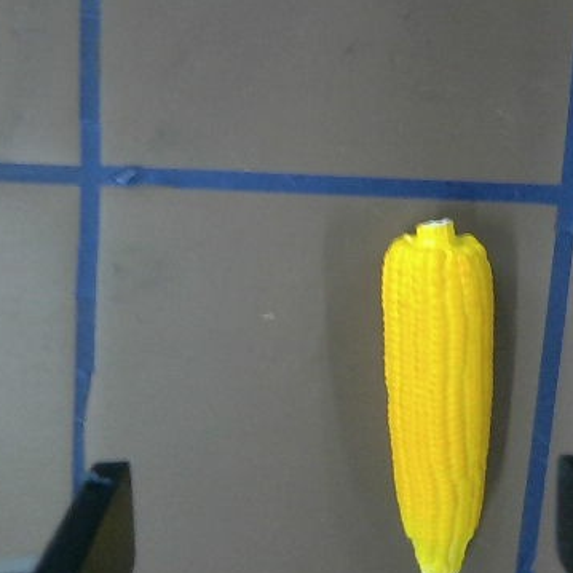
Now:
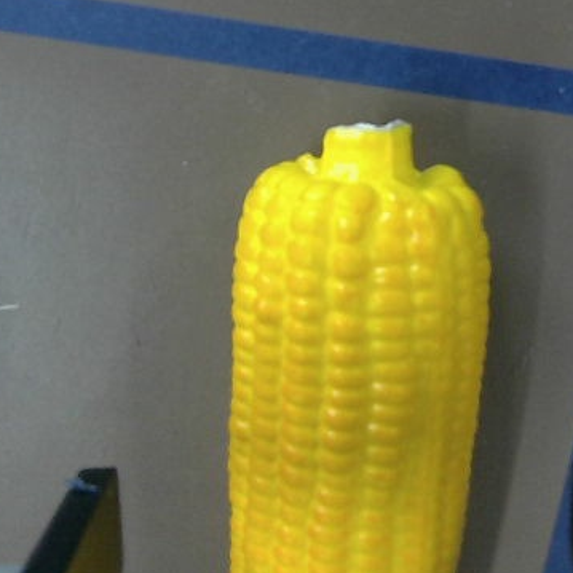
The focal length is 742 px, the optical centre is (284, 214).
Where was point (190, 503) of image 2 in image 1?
[361, 404]
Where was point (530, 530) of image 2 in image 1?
[527, 401]
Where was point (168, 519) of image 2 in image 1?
[351, 413]
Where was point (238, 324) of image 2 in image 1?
[388, 312]
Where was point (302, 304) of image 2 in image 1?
[419, 299]
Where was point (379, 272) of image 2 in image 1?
[448, 283]
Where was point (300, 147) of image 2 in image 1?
[401, 231]
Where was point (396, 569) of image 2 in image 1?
[467, 406]
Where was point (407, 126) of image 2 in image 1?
[452, 221]
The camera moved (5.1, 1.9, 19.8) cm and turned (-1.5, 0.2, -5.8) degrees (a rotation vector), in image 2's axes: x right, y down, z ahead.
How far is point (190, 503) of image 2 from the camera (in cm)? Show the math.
Match in image 1: (361, 404)
Lens distortion: small
Without the rotation = (361, 404) rotated by (1.5, -0.2, 5.8) degrees = (339, 390)
Parallax in x = 339 - 190 = 149 px
Pixels from centre = 339 - 284 = 55 px
Depth = (focal length * move right - pixels from centre * move ahead) / parallax = (742 * 5.1 - 55 * 19.8) / 149 = (3784.2 - 1089) / 149 = 2695.2 / 149 = 18.1 cm
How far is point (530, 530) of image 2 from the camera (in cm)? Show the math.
Match in image 1: (527, 401)
Lens distortion: small
Without the rotation = (527, 401) rotated by (1.5, -0.2, 5.8) degrees = (504, 404)
Parallax in y = 404 - 530 = -126 px
Pixels from centre = 404 - 214 = 190 px
Depth = (focal length * move down - pixels from centre * move ahead) / parallax = (742 * 1.9 - 190 * 19.8) / (-126) = (1409.8 - 3762) / (-126) = -2352.2 / (-126) = 18.7 cm
